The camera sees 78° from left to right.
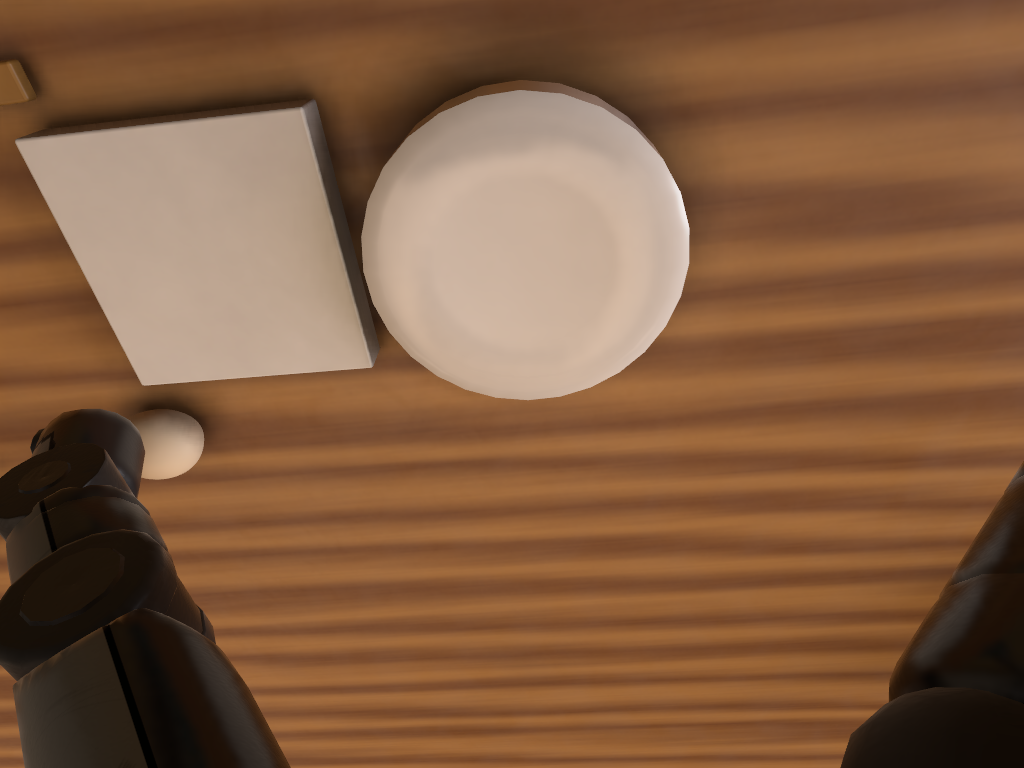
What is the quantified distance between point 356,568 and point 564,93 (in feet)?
1.415

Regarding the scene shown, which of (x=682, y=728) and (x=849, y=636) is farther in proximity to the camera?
(x=682, y=728)

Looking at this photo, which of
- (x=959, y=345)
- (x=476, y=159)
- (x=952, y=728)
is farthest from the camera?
(x=959, y=345)

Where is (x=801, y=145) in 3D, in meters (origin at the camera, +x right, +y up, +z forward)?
(0.162, 0.133, 0.351)

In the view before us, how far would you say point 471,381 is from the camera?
1.263ft

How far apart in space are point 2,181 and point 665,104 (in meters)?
0.388

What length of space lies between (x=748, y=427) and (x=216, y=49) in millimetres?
411

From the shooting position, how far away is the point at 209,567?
56.4 cm

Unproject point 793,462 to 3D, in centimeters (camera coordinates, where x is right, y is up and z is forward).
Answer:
(21.5, -6.0, 48.0)

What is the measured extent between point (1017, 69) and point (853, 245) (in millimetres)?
112

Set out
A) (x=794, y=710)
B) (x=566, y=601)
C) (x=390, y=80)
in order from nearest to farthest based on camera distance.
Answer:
(x=390, y=80), (x=566, y=601), (x=794, y=710)

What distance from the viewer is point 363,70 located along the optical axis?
1.100ft

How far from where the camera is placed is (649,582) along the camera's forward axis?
56.2cm

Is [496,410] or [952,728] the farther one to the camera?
[496,410]

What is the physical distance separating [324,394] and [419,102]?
0.213 m

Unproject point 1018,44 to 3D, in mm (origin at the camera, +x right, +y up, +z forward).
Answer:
(259, 173, 322)

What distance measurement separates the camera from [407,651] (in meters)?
0.629

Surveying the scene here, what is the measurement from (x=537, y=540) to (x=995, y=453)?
0.355 meters

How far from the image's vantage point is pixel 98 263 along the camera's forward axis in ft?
1.227

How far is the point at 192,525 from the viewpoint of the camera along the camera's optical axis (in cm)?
53.4

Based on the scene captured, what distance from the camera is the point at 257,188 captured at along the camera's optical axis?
13.65 inches

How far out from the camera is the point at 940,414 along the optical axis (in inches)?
17.79

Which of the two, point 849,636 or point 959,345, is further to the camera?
point 849,636
